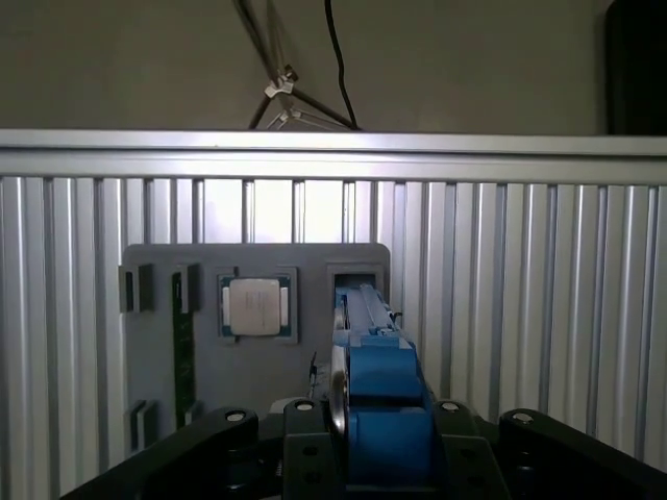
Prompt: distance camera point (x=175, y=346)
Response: 30 centimetres or so.

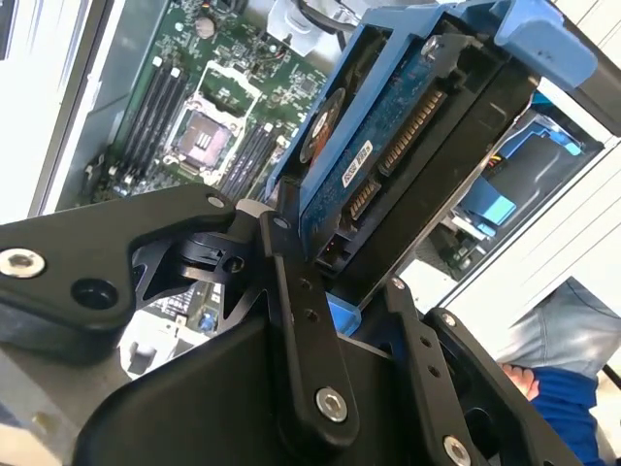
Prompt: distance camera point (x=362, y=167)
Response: 11 centimetres or so.

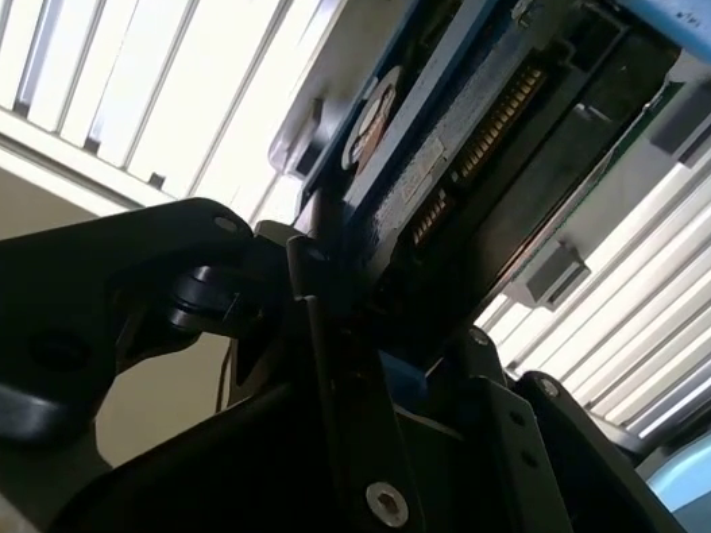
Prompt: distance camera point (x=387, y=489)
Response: 7 centimetres or so.

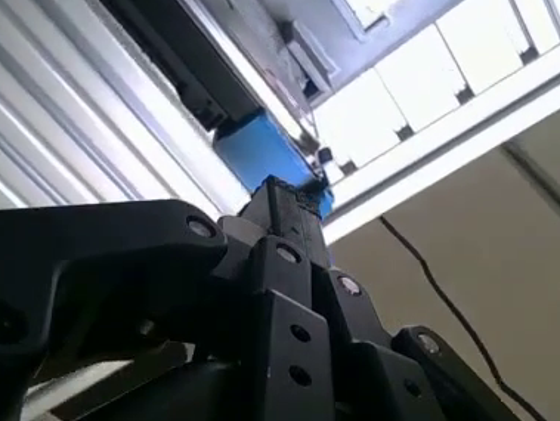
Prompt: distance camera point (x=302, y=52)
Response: 31 centimetres or so.

